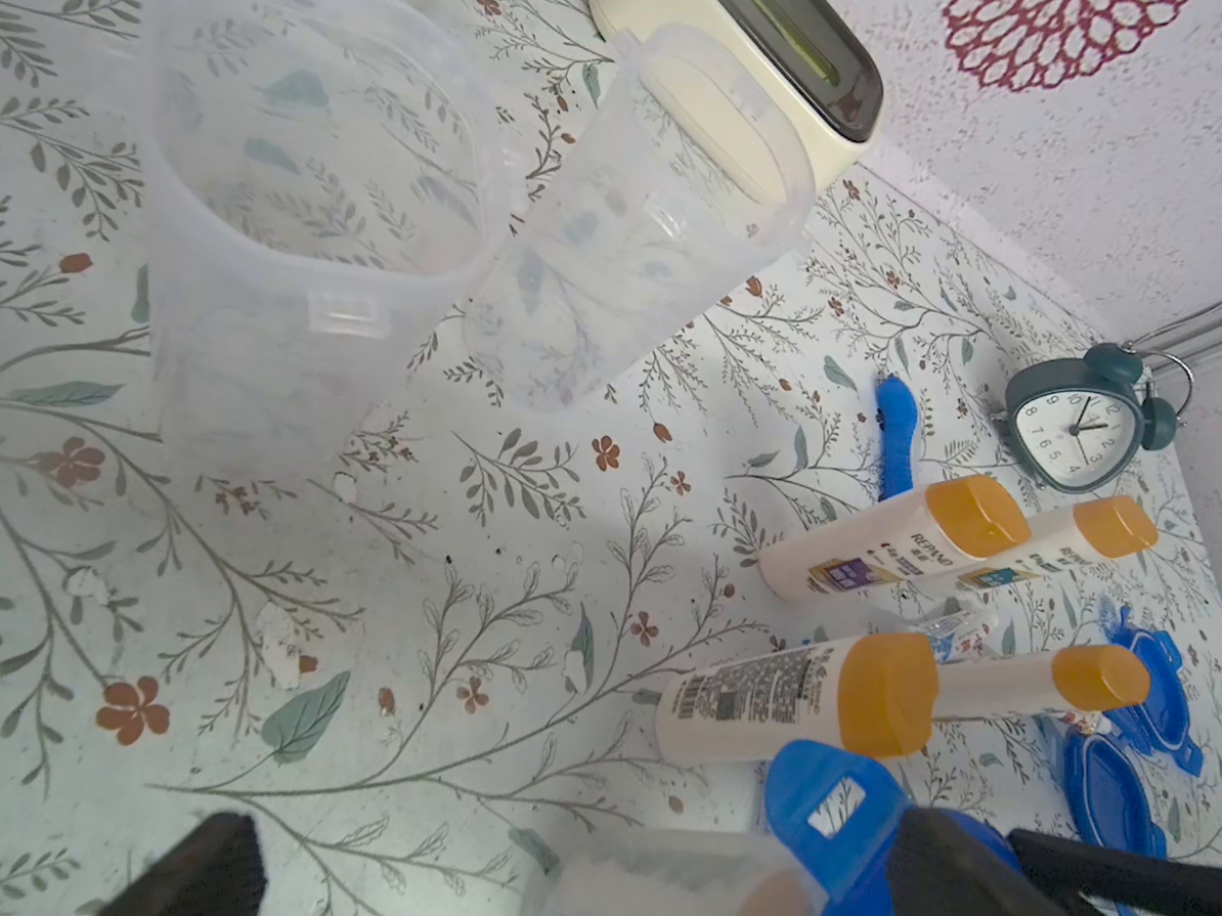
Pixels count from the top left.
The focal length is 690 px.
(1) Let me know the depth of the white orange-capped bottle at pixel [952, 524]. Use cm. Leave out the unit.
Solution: 28.8
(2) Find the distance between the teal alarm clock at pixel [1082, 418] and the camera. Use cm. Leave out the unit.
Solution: 50.7
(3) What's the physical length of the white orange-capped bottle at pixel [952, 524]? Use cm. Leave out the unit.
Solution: 11.7
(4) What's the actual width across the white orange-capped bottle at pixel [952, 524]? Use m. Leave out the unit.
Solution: 0.035
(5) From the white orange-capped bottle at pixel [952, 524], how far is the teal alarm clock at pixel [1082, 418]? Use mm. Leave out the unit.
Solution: 309
